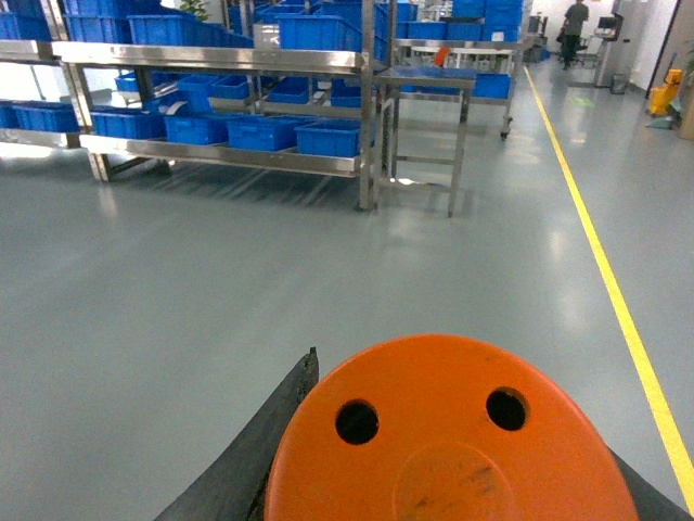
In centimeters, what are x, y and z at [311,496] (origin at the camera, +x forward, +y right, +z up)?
(7.1, -0.7, -3.7)

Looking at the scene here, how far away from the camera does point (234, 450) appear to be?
77mm

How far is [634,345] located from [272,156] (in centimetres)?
204.8

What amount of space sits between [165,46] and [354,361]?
2.86 m

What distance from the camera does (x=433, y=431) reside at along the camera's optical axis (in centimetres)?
7.3

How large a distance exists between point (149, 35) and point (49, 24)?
2.488 ft

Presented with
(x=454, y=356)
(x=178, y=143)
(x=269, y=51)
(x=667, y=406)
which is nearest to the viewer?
(x=454, y=356)

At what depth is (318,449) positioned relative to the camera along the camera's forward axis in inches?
2.91

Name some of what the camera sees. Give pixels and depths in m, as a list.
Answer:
- orange cap (451, 441): 0.073 m

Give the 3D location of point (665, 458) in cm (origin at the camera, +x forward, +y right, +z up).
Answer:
(124.2, 88.9, -53.8)

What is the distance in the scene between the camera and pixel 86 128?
2899 mm

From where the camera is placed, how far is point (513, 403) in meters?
0.07

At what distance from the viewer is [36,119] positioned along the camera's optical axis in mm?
2913

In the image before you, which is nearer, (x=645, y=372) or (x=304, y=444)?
(x=304, y=444)

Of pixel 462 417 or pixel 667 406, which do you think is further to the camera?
pixel 667 406

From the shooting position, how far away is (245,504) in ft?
0.23

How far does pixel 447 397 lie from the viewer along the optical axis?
0.07m
